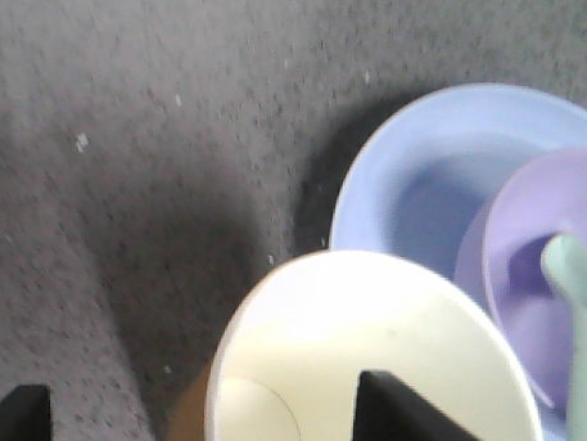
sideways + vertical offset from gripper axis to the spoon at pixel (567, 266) 18 centimetres to the right, 5 centimetres down
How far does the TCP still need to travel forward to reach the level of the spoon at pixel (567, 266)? About 19 centimetres
